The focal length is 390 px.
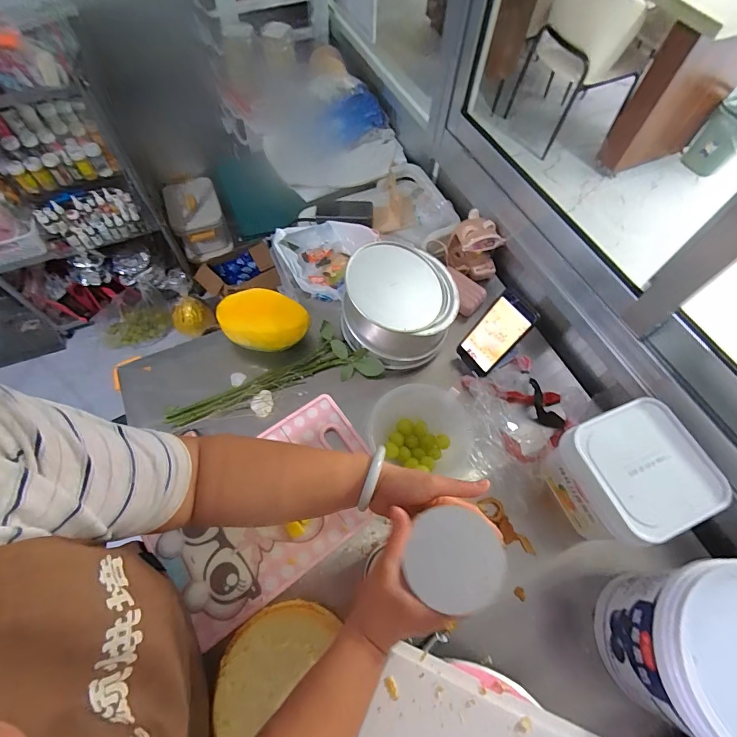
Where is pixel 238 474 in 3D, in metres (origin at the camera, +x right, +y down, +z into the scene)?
(-0.135, 0.110, 0.407)

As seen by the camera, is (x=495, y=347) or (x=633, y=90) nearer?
(x=495, y=347)

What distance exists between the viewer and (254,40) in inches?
42.13

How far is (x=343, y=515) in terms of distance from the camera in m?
0.618

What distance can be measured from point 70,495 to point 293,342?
1.497 feet

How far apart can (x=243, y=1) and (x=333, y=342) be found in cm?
106.6

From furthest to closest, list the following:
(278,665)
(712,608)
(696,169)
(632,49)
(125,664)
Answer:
(696,169)
(632,49)
(278,665)
(712,608)
(125,664)

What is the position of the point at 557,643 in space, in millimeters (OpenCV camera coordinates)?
(288, 418, 597)

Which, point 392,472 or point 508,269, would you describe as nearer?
point 392,472

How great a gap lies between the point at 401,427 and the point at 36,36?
1.301m

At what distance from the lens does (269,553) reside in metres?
0.591

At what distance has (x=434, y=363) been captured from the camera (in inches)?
31.44

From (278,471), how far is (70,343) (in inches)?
65.00

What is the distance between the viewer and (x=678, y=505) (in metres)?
0.511

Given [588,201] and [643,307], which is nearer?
[643,307]

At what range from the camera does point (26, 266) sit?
4.373ft

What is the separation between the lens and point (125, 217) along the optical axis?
1280mm

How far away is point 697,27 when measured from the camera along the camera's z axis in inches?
59.37

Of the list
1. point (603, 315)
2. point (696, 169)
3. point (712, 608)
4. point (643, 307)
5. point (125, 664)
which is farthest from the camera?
point (696, 169)

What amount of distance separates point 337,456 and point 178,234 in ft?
4.617

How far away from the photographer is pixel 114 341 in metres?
1.490

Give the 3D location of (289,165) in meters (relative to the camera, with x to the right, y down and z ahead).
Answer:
(-0.265, -0.677, 1.308)

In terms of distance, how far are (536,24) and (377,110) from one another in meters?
1.458
